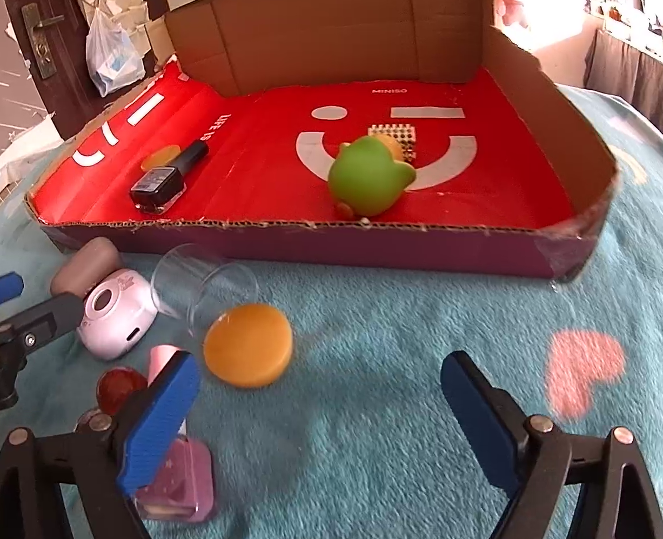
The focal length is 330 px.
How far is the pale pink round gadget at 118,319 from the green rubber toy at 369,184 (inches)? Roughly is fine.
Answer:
6 inches
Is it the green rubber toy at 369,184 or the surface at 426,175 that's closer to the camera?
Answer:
the green rubber toy at 369,184
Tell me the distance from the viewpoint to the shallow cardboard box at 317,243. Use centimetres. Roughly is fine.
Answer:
14 centimetres
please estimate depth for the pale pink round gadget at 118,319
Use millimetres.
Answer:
136 millimetres
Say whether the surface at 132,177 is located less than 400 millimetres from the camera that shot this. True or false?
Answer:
true
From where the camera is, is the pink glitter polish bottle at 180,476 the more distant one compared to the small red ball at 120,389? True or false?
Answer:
false
